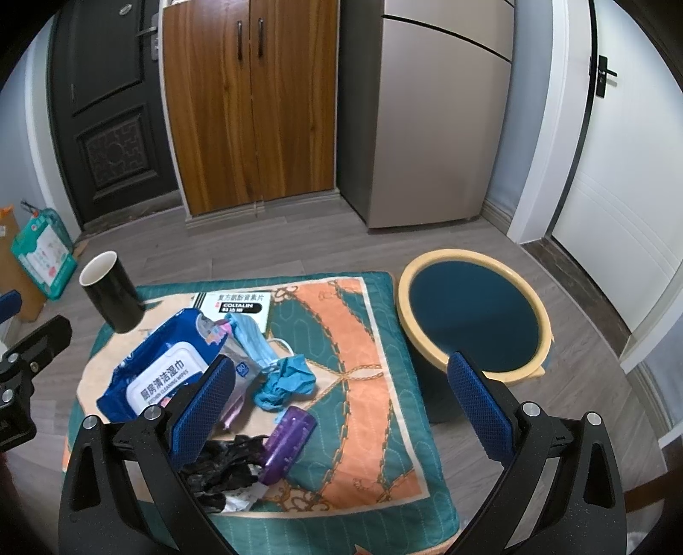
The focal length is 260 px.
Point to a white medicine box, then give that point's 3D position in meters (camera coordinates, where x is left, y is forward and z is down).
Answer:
[239,305], at (0.145, 0.353, 0.033)

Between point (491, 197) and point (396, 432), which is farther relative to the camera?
point (491, 197)

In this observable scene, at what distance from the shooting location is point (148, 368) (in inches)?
7.33

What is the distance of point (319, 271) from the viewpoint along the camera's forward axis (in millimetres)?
793

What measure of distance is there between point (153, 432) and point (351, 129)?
0.981m

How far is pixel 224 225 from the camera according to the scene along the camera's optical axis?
3.170 ft

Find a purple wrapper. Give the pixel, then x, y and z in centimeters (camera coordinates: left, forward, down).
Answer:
(286, 440), at (5.4, 21.8, 15.3)

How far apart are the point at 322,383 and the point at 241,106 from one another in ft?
2.820

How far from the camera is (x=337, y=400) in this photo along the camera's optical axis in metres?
0.277

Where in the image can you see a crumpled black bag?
(222, 465)

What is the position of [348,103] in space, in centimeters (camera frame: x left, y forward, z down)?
(-2.2, 79.0, -64.3)

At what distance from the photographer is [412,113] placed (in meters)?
0.654

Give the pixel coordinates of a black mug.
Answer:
(113, 299)

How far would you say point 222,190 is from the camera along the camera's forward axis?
86.7 cm

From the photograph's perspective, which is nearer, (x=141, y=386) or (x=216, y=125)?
(x=141, y=386)

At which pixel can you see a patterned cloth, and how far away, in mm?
[367, 350], 324 mm

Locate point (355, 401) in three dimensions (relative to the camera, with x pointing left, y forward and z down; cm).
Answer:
(-1.5, 27.5, 13.5)

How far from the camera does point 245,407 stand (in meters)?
0.265

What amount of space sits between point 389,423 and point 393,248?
0.705 m

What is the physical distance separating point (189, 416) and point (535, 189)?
3.847 feet

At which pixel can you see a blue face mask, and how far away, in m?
[256,346], 0.294 m

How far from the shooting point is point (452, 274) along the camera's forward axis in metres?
0.452

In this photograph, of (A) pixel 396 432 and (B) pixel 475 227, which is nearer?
(A) pixel 396 432
